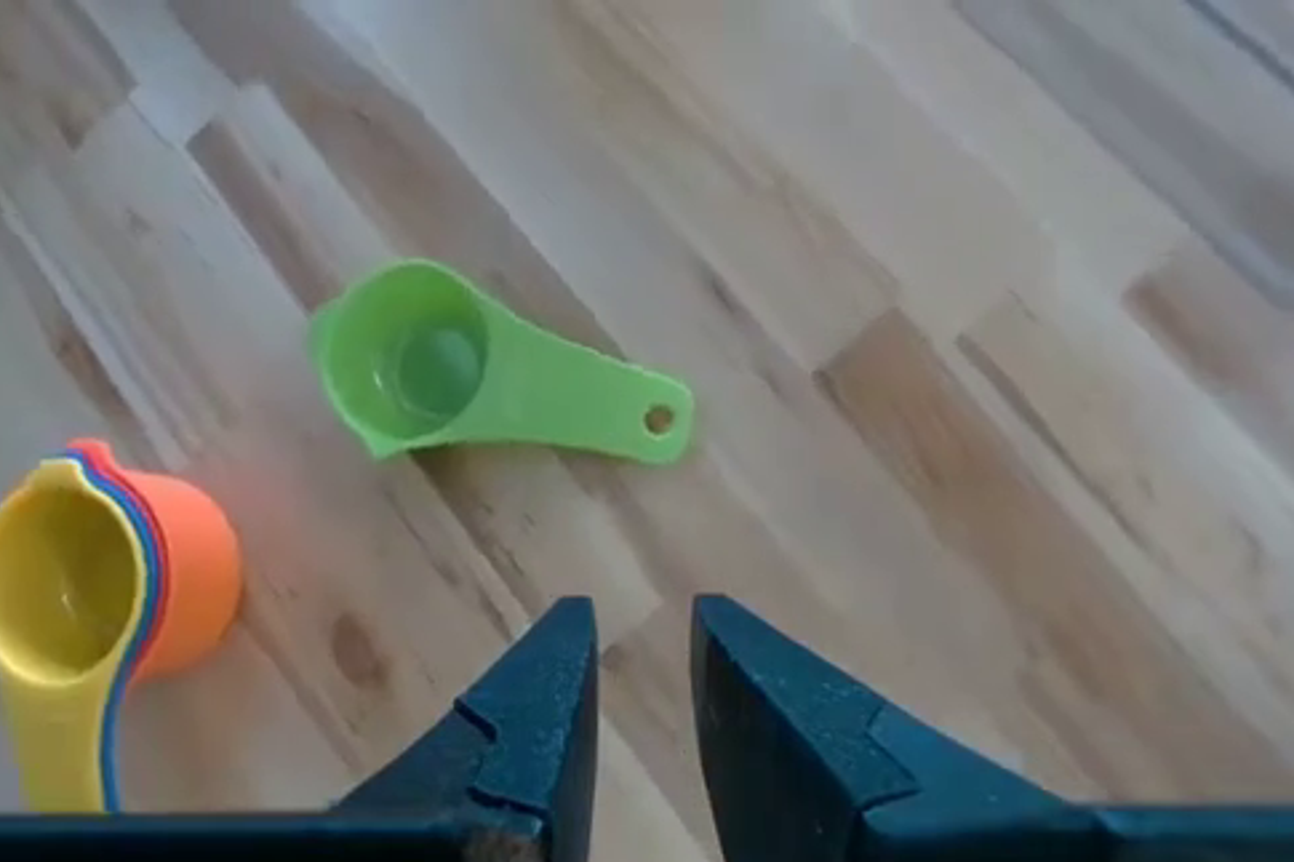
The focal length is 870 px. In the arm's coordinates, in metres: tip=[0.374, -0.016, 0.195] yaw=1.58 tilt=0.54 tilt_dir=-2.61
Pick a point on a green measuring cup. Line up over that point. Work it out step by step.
Green measuring cup: at (449, 372)
Where the gripper would land: (765, 594)
Error right in the picture ~ -0.116 m
Error up in the picture ~ 0.083 m
Picture right, in the arm's axes = (cos(yaw), sin(yaw)) = (cos(1.58), sin(1.58)) = (-0.009, 1.000)
Picture up, in the arm's axes = (-sin(yaw), cos(yaw)) = (-1.000, -0.009)
Move = error right * picture right + error up * picture up = -0.116 * (-0.009, 1.000) + 0.083 * (-1.000, -0.009) = (-0.082, -0.117) m
New position = tip + move = (0.374, -0.016) + (-0.082, -0.117) = (0.292, -0.133) m
Length of the move = sqrt((-0.082)**2 + (-0.117)**2) = 0.143 m
Lined up already (within 0.02 m)? 0.143 >= 0.02, so no
